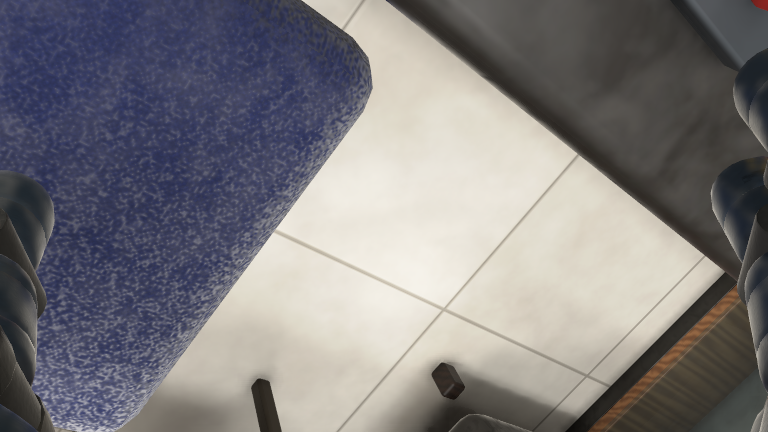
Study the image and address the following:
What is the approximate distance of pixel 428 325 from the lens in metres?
1.50

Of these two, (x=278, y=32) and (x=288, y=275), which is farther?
(x=288, y=275)

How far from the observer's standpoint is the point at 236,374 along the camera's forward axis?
1390mm

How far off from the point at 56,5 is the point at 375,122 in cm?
78.0

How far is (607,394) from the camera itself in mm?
1887

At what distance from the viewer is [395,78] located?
1.14 metres

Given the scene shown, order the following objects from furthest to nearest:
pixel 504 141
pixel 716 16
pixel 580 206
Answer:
1. pixel 580 206
2. pixel 504 141
3. pixel 716 16

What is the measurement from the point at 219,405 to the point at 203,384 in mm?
79

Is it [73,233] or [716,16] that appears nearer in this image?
[716,16]

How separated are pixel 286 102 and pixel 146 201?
138mm

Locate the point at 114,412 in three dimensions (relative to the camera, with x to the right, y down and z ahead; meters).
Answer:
(-0.261, 0.191, 0.621)

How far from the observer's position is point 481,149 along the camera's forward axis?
1.28 meters

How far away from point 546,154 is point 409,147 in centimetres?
31.6

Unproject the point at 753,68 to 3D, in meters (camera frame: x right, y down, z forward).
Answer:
(0.066, -0.026, 0.115)

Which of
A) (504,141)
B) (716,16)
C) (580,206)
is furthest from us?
(580,206)

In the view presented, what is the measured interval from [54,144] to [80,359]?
21.2 cm

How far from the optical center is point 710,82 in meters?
0.36

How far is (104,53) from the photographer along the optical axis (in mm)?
447

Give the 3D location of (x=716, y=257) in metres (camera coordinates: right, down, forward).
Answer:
(0.240, 0.030, 0.462)

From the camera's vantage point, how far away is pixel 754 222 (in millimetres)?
111

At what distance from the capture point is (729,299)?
5.694 ft

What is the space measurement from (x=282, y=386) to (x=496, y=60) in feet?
4.15

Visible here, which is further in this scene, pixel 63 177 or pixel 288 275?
pixel 288 275
